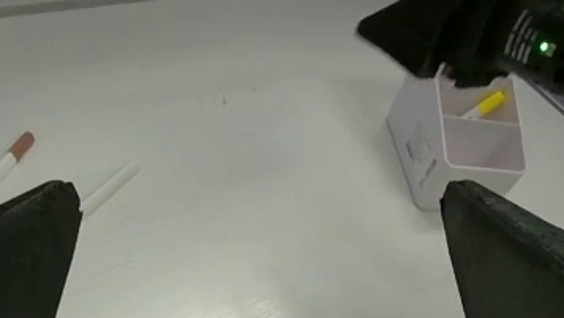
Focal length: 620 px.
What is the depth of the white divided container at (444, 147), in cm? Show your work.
True size ≈ 13.2 cm
Edges: (395, 147), (521, 130)
Size in pixels = √((521 - 395)² + (147 - 130)²) = 127 px
Depth = focal length · true size / size in pixels = 620 · 13.2 / 127 = 64.4 cm
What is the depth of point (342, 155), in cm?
66.7
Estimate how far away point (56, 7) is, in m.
0.725
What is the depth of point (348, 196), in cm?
62.4
